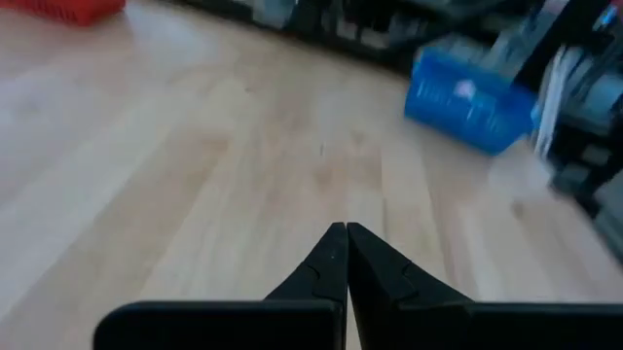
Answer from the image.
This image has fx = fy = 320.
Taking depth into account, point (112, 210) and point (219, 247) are 0.070 metres apart.
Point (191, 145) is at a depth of 0.257 metres.
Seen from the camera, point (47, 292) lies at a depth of 0.152 metres.
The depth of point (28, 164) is 0.203 metres.
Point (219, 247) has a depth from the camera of 0.196 metres.
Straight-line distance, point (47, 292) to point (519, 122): 0.433 metres.
